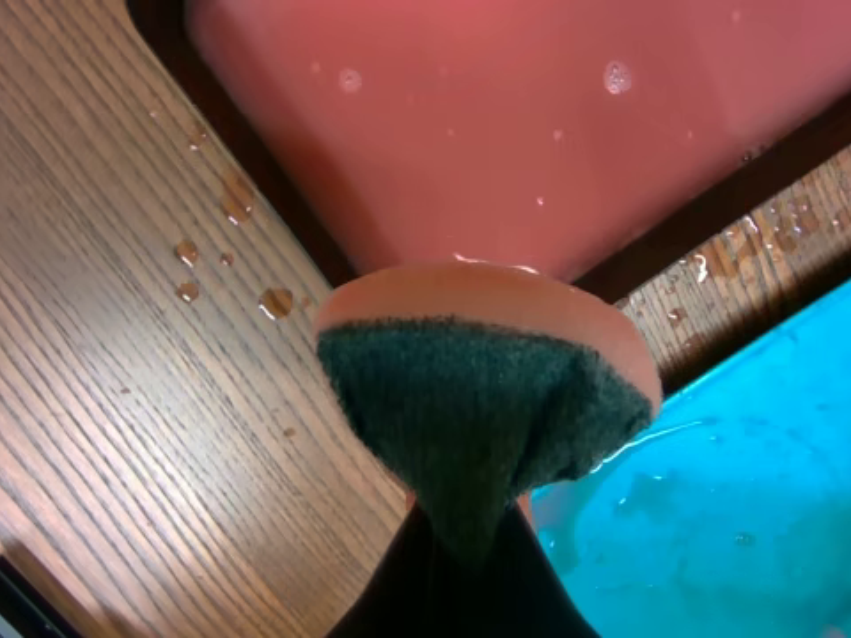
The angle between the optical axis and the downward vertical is 12°.
